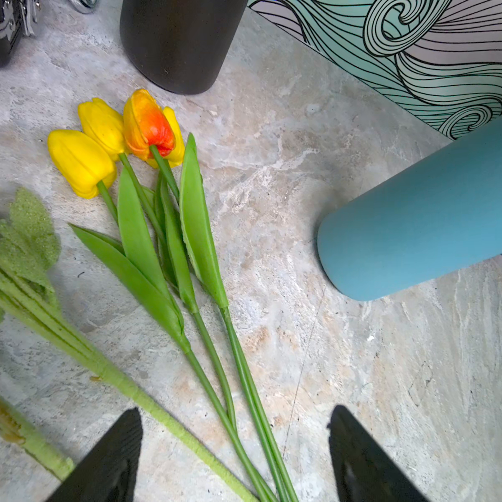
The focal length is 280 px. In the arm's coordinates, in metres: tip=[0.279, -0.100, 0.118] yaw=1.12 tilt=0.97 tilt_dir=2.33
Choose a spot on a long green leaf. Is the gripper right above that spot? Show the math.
Long green leaf: pixel (197, 232)
Where the gripper would land: (159, 403)
Gap right in the picture ≈ 0.010 m
Gap up in the picture ≈ 0.108 m
Picture right, in the arm's axes = (cos(yaw), sin(yaw)) = (cos(1.12), sin(1.12)) = (0.436, 0.900)
Picture up, in the arm's axes = (-sin(yaw), cos(yaw)) = (-0.900, 0.436)
Move = gap right * picture right + gap up * picture up = 0.010 * (0.436, 0.900) + 0.108 * (-0.900, 0.436) = (-0.093, 0.056) m
Target = tip + move = (0.279, -0.100) + (-0.093, 0.056) = (0.186, -0.044) m
Length of the move = sqrt((-0.093)^2 + 0.056^2) = 0.109 m
Lined up (within 0.02 m)? 0.109 >= 0.02, so no
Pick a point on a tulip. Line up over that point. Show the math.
Tulip: pixel (83, 161)
Where the gripper would land: (159, 403)
Gap right in the picture ≈ -0.072 m
Gap up in the picture ≈ 0.140 m
Picture right, in the arm's axes = (cos(yaw), sin(yaw)) = (cos(1.12), sin(1.12)) = (0.436, 0.900)
Picture up, in the arm's axes = (-sin(yaw), cos(yaw)) = (-0.900, 0.436)
Move = gap right * picture right + gap up * picture up = -0.072 * (0.436, 0.900) + 0.140 * (-0.900, 0.436) = (-0.157, -0.004) m
Target = tip + move = (0.279, -0.100) + (-0.157, -0.004) = (0.122, -0.104) m
Length of the move = sqrt((-0.157)^2 + (-0.004)^2) = 0.157 m
Already lined up (within 0.02 m)? 0.157 >= 0.02, so no
